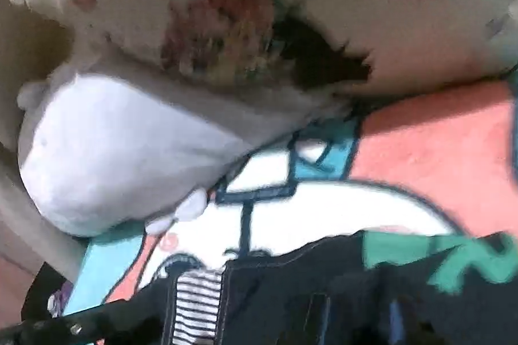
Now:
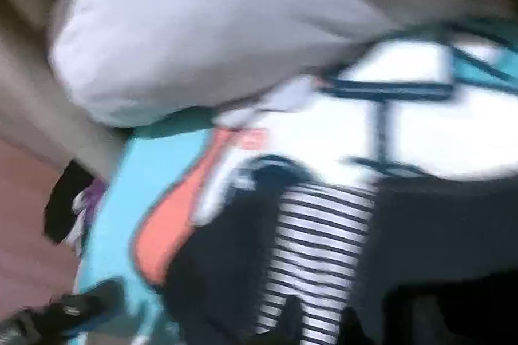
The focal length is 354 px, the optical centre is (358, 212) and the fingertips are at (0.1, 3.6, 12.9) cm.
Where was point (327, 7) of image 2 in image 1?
[201, 139]
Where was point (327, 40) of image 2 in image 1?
[205, 163]
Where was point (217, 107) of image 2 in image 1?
[145, 218]
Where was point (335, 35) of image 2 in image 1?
[211, 158]
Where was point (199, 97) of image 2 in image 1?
[129, 212]
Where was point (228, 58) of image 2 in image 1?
[140, 183]
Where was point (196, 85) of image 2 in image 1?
[123, 204]
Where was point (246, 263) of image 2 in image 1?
[159, 329]
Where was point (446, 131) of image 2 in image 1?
[285, 220]
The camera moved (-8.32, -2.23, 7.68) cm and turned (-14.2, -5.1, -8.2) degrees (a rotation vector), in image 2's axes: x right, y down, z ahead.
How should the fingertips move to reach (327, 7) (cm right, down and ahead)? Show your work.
Same point in image 1: (201, 139)
Lens distortion: too large to triangulate
Depth by eye ≈ 20.1 cm
Right of the camera ≈ -2.0 cm
Down from the camera ≈ -13.3 cm
Offset = (right, down, depth) − fingertips = (-2.0, -13.3, 20.1) − (0.1, 3.6, 12.9) = (-2.1, -16.9, 7.2) cm
Would the fingertips close on that exact spot? no
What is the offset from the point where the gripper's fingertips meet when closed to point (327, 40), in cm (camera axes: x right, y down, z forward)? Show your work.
Same point in image 1: (205, 163)
Lens distortion: too large to triangulate
Depth by eye ≈ 22.0 cm
Right of the camera ≈ -2.1 cm
Down from the camera ≈ -11.7 cm
Offset = (right, down, depth) − fingertips = (-2.1, -11.7, 22.0) − (0.1, 3.6, 12.9) = (-2.2, -15.3, 9.1) cm
Would the fingertips close on that exact spot? no
